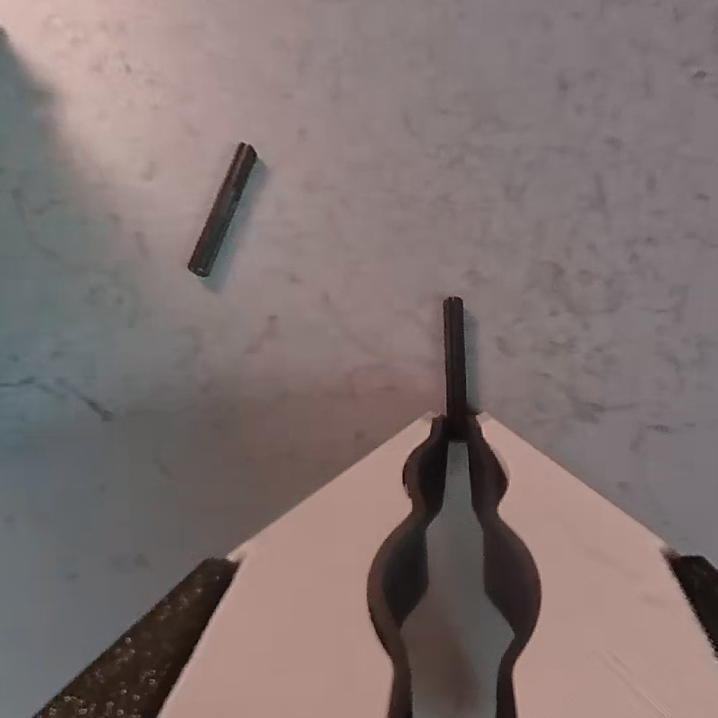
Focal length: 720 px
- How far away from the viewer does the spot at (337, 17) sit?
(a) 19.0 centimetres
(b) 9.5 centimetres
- a
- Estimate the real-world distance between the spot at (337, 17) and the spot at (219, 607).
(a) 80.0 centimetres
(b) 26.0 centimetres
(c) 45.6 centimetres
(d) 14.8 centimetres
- d
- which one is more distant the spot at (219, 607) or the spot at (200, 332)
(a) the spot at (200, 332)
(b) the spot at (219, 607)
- a
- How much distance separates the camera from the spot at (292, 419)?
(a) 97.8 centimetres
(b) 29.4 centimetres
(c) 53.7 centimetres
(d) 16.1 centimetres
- d
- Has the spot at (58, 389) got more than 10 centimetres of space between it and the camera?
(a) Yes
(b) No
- a
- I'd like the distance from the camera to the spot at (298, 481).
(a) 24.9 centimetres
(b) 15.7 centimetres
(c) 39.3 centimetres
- b
